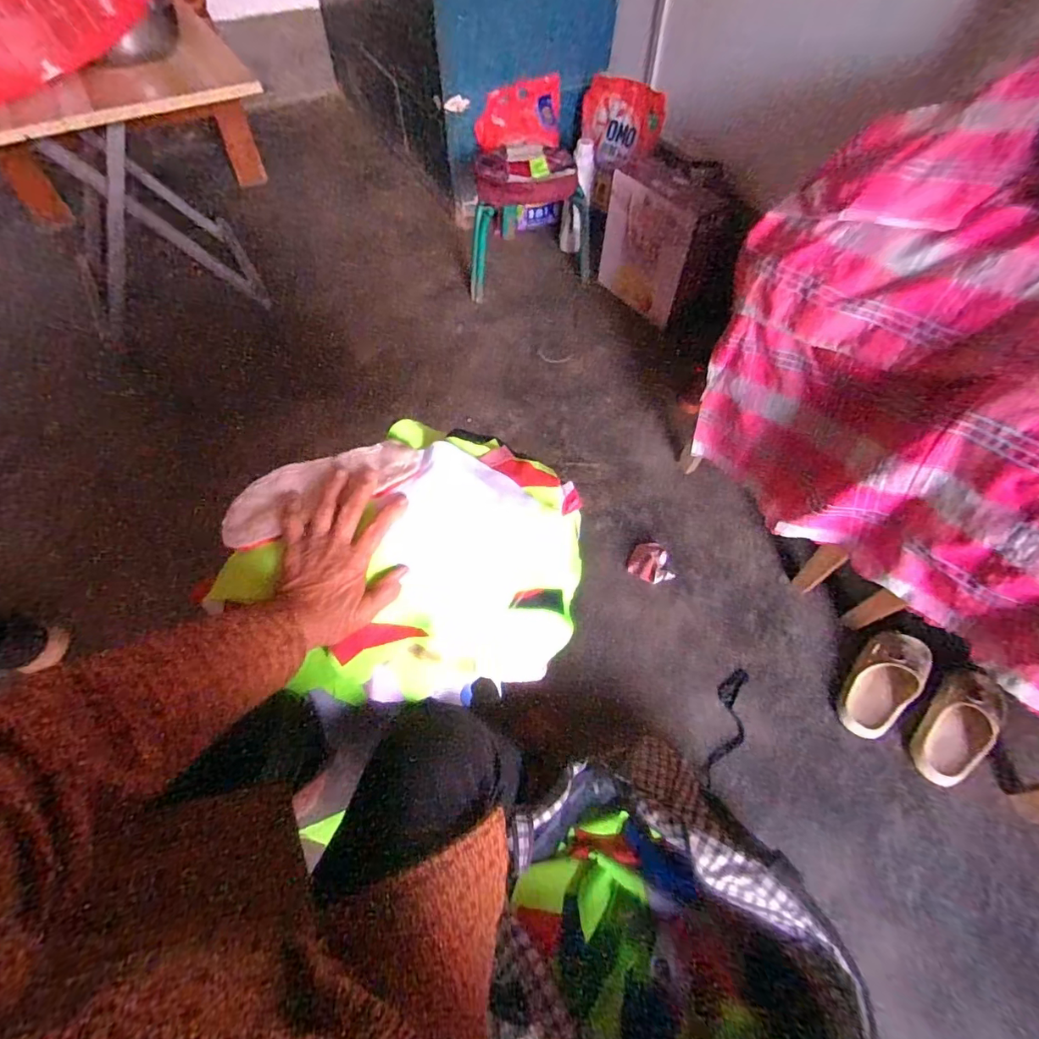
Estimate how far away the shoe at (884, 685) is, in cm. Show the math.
Edge pixels: (911, 636), (856, 736)
True size across the view ~ 20.2 cm
Size in pixels = sqrt((911 - 856)**2 + (736 - 636)**2) = 114 px
Focal length ~ 510 px
Distance from the camera = focal length * true size / size in pixels = 510 * 20.2 / 114 = 90.4 cm
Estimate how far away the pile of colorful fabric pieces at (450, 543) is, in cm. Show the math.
Edge pixels: (211, 582), (580, 582)
True size across the view ~ 37.8 cm
Size in pixels = 580 - 211 = 369 px
Distance from the camera = focal length * true size / size in pixels = 510 * 37.8 / 369 = 52.2 cm
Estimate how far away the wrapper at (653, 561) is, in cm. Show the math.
Edge pixels: (626, 565), (671, 565)
True size across the view ~ 9.1 cm
Size in pixels = 671 - 626 = 45 px
Distance from the camera = focal length * true size / size in pixels = 510 * 9.1 / 45 = 103.1 cm
